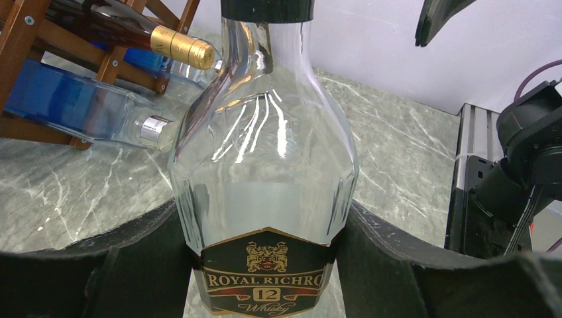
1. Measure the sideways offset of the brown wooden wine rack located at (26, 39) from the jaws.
22.9 cm left.
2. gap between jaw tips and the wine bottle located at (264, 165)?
Roughly 6.9 cm.
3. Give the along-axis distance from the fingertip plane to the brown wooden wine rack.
Roughly 16.8 cm.
